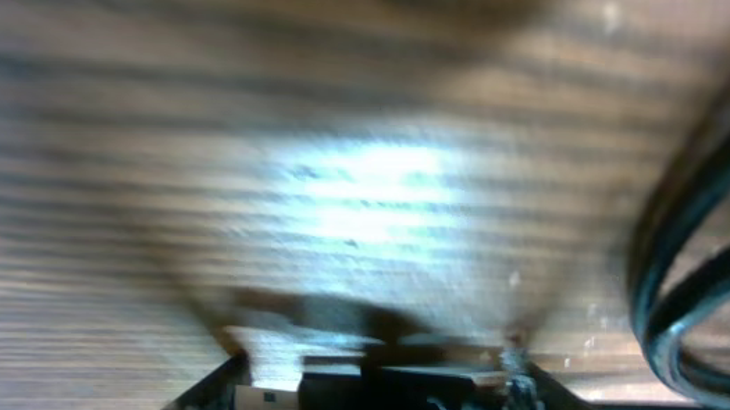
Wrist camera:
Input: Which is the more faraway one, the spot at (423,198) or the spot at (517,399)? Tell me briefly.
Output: the spot at (517,399)
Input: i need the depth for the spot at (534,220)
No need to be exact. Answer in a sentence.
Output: Its depth is about 61 millimeters.
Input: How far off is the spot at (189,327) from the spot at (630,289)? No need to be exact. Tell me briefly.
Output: Looks like 80 millimeters.
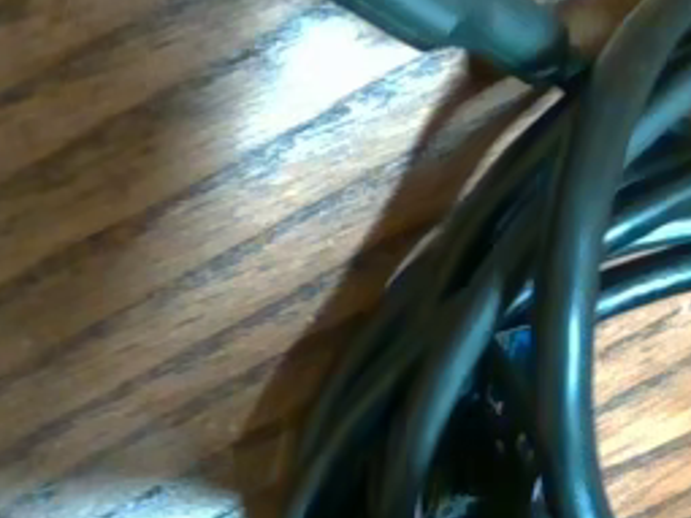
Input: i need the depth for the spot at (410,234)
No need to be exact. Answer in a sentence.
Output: Its depth is about 91 millimeters.
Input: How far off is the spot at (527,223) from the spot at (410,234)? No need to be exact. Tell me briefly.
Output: Looks like 15 millimeters.
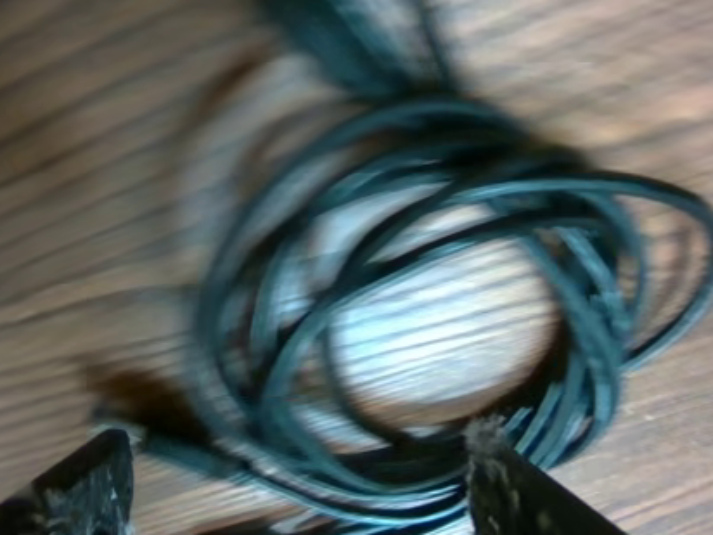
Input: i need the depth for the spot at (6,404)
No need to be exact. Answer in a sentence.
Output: Its depth is about 137 millimeters.
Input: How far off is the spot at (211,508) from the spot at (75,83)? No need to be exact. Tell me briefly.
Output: Looks like 135 millimeters.
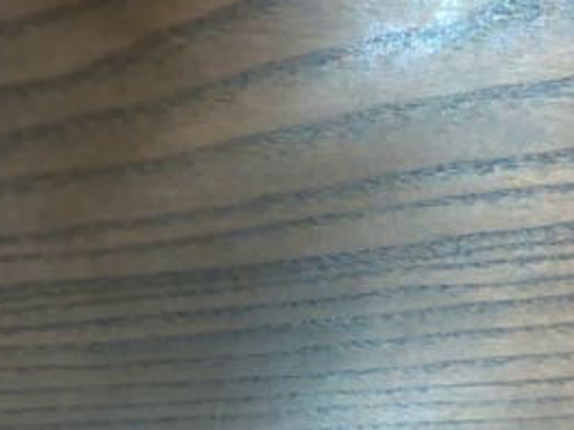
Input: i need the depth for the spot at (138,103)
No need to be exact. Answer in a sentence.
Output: Its depth is about 148 millimeters.
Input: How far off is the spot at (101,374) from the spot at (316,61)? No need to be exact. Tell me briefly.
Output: Looks like 87 millimeters.
